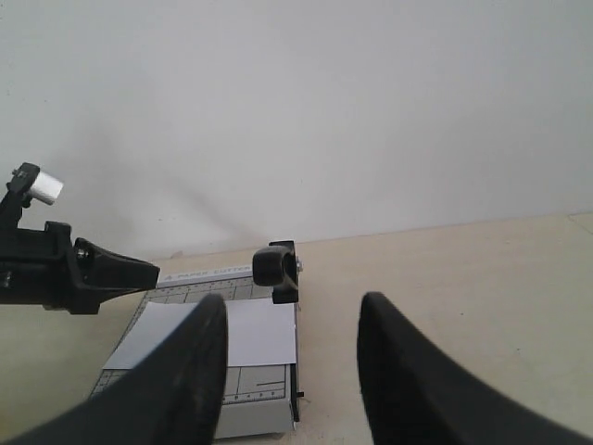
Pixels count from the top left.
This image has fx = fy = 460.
Q: Quick check: fingertips to the grey gridded cutter board near (258, 393), along the approach axis, how far?
A. 198 millimeters
B. 378 millimeters
A: A
Q: How does the arm need to move the fingertips, in the gripper frame, to reach the paper near (262, 334)?
A. left: 28 millimeters, then up: 208 millimeters, then forward: 277 millimeters
B. right: 28 millimeters, then down: 208 millimeters, then forward: 277 millimeters
C. right: 28 millimeters, then up: 208 millimeters, then forward: 277 millimeters
D. left: 28 millimeters, then down: 208 millimeters, then forward: 277 millimeters
A: D
Q: How much should the claw move across and up or down to aim at the grey gridded cutter board near (258, 393)?
A. right: 27 millimeters, then down: 208 millimeters
B. left: 27 millimeters, then down: 208 millimeters
C. left: 27 millimeters, then up: 208 millimeters
D. right: 27 millimeters, then up: 208 millimeters
A: B
